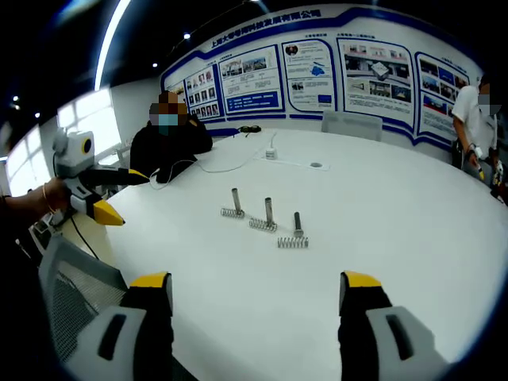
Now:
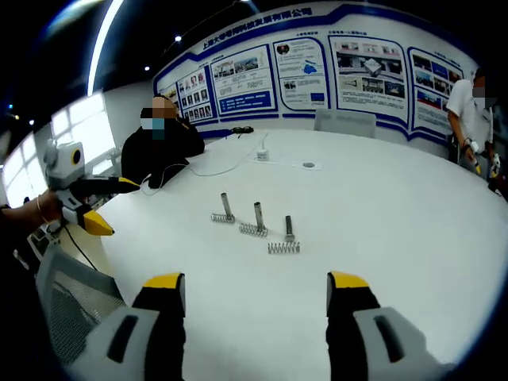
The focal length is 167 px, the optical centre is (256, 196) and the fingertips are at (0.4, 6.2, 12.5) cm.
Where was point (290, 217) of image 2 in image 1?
[298, 213]
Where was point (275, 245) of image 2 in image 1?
[284, 240]
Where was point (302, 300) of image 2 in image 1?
[311, 296]
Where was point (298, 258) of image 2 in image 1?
[307, 253]
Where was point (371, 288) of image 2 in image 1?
[383, 287]
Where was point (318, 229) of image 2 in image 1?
[326, 227]
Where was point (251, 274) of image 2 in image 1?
[260, 268]
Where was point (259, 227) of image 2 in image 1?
[269, 222]
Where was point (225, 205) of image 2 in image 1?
[235, 201]
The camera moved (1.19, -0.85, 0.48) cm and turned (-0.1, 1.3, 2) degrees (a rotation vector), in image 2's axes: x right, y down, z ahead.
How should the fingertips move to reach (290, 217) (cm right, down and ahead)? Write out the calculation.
In image 1: (298, 213)
Lens distortion: small
Corrected for the turn = (298, 213) rotated by (0.1, -1.3, -2) degrees = (295, 211)
Parallax in y = 211 - 217 = -6 px, too small to triangulate
Estimated depth ≈ 31.2 cm
Right of the camera = (x - centre x) × depth / focal length = (290 - 256) × 31.2 / 167 = 6.4 cm
Down from the camera = (y - centre y) × depth / focal length = (217 - 196) × 31.2 / 167 = 3.9 cm
Offset = (right, down, depth) - fingertips = (6.4, 3.9, 31.2) - (0.4, 6.2, 12.5) = (6.0, -2.3, 18.7) cm
Would closing now pinch that exact spot? no
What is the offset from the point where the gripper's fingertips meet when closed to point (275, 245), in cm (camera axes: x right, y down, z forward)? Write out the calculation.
In image 1: (284, 240)
Lens distortion: small
Corrected for the turn = (284, 240) rotated by (0.1, -1.3, -2) degrees = (282, 239)
Parallax in x = 282 - 275 = 7 px, too small to triangulate
Estimated depth ≈ 26.2 cm
Right of the camera ≈ 3.0 cm
Down from the camera ≈ 8.0 cm
Offset = (right, down, depth) - fingertips = (3.0, 8.0, 26.2) - (0.4, 6.2, 12.5) = (2.6, 1.8, 13.7) cm
Would closing now pinch that exact spot? no
